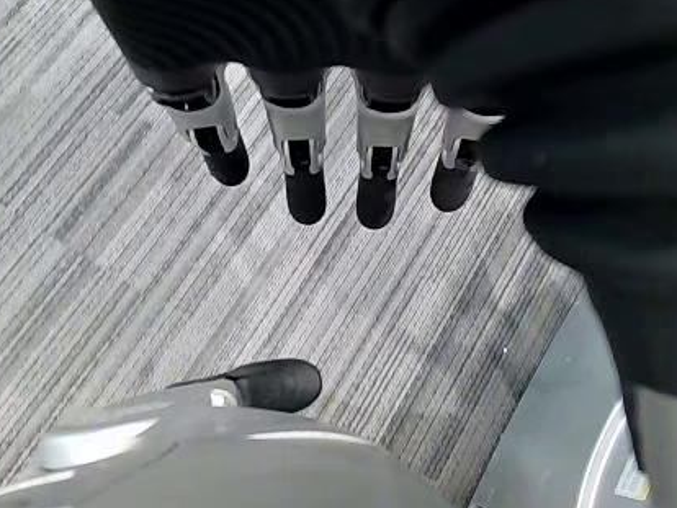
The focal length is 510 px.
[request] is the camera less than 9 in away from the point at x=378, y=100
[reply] Yes
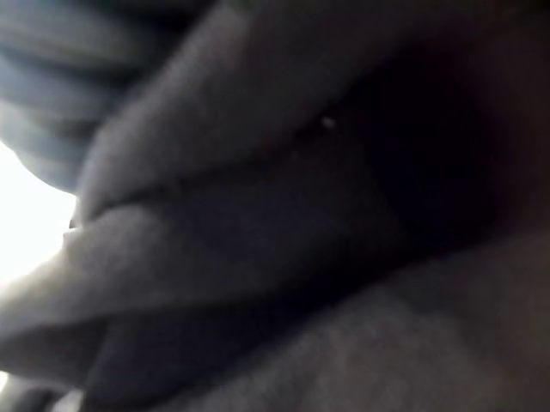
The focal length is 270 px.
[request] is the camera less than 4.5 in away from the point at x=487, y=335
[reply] Yes
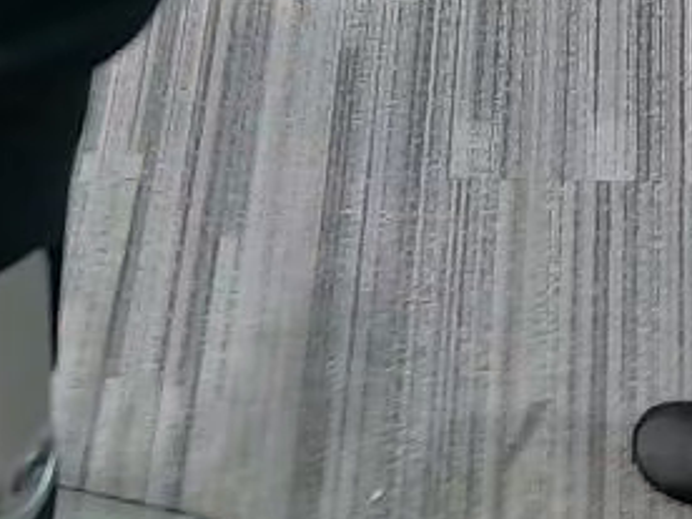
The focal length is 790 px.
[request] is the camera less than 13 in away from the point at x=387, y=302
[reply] No
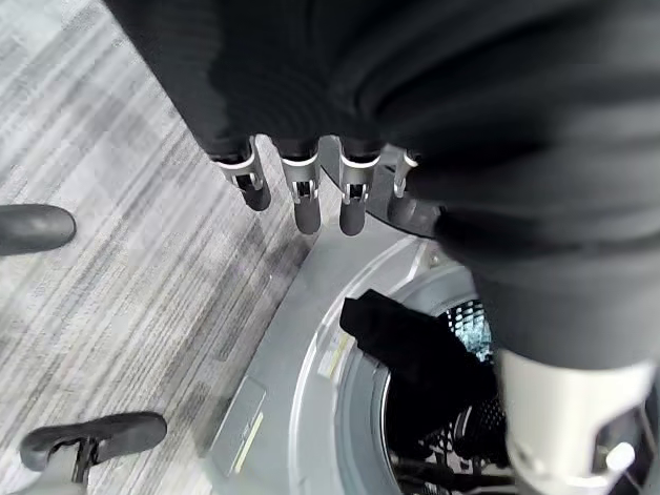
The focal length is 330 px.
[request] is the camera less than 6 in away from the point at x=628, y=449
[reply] Yes
